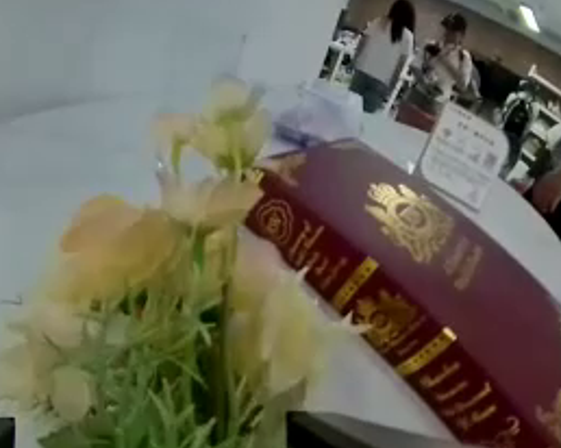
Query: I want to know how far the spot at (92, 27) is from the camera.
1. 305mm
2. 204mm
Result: 1
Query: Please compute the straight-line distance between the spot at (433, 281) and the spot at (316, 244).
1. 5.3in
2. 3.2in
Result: 2
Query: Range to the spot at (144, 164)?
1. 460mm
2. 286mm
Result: 2
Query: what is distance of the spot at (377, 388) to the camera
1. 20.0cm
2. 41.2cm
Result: 1
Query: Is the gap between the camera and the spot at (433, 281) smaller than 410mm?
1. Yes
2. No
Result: 1
